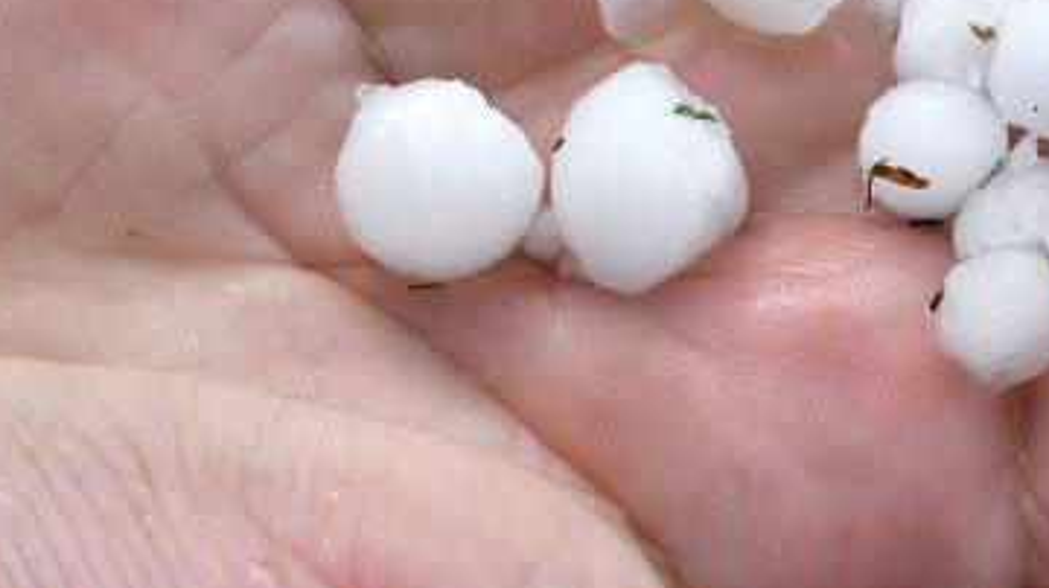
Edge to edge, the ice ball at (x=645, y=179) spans 14 millimeters.
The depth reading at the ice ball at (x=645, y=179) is 273 millimeters.
